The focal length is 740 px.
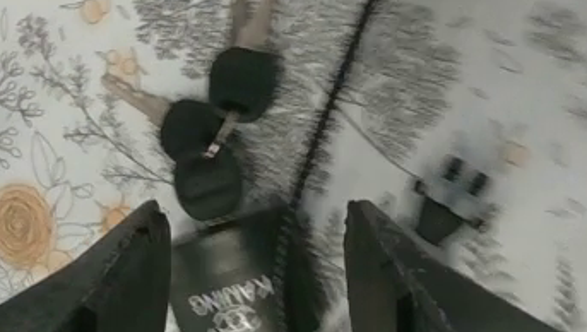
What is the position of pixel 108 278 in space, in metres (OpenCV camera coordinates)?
(-0.025, 0.015, 0.100)

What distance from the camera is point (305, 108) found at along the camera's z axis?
0.284m

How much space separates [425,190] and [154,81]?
120 millimetres

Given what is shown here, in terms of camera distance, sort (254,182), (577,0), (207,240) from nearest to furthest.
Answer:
(577,0) < (207,240) < (254,182)

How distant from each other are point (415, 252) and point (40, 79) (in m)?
0.253

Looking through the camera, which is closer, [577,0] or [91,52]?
[577,0]

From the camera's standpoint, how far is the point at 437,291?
0.318ft

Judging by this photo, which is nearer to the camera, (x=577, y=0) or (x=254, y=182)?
(x=577, y=0)

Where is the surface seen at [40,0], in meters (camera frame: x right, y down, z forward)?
(-0.113, -0.073, 0.321)

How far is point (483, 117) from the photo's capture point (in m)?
0.262

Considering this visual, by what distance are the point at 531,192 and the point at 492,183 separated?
1.3 centimetres

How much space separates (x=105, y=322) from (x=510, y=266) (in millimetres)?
202

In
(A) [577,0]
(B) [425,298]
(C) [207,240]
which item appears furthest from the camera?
(C) [207,240]

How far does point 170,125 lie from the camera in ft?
0.980

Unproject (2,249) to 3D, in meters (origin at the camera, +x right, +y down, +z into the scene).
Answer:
(-0.135, 0.038, 0.339)

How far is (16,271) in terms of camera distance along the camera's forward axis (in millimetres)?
338

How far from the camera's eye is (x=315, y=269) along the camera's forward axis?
281 millimetres

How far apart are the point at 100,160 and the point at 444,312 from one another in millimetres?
250

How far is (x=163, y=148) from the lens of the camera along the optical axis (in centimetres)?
30.0

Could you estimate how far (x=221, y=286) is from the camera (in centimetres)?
27.3

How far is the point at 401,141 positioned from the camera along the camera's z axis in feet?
0.895

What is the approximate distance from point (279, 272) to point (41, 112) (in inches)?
5.38

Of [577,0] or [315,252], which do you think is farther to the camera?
[315,252]
